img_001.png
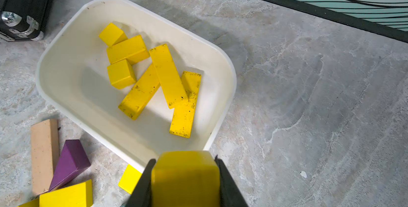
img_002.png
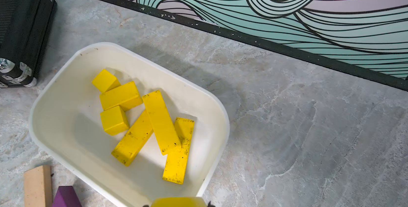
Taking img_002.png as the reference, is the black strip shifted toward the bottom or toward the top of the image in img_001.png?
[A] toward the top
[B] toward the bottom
A
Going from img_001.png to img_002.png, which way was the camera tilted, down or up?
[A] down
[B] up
B
